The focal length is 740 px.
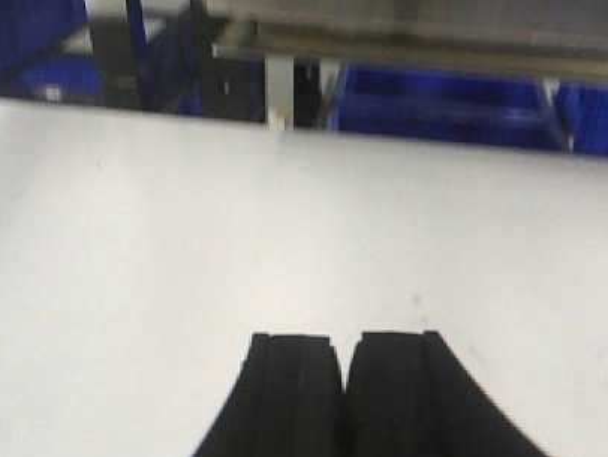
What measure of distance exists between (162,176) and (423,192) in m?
0.19

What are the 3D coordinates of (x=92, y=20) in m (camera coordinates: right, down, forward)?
(-0.188, -0.186, 0.665)

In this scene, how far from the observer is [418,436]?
0.293ft

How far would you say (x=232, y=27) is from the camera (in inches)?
21.73

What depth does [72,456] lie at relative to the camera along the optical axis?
384mm

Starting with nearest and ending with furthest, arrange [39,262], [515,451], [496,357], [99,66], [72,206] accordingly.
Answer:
[515,451] < [496,357] < [39,262] < [72,206] < [99,66]

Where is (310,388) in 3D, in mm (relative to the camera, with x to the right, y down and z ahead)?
(1, 21, 99)

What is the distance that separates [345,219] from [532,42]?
17.8 centimetres

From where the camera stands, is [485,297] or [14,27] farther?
[14,27]

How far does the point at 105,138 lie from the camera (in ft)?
1.91

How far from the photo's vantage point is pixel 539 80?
1.732 ft

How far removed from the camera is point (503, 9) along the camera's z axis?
488 mm

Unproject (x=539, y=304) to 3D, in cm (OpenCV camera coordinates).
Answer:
(14.6, 4.7, 45.5)

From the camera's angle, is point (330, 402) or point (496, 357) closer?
point (330, 402)

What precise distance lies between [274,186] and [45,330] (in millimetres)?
182

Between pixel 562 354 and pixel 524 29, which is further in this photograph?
pixel 524 29

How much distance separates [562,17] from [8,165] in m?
0.41

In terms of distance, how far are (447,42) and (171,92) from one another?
0.33 meters

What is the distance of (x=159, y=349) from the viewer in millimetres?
430

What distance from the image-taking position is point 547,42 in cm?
49.7

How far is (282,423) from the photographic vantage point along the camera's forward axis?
9.2cm

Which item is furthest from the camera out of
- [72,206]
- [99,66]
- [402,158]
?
[99,66]

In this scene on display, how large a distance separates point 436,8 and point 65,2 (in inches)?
20.30
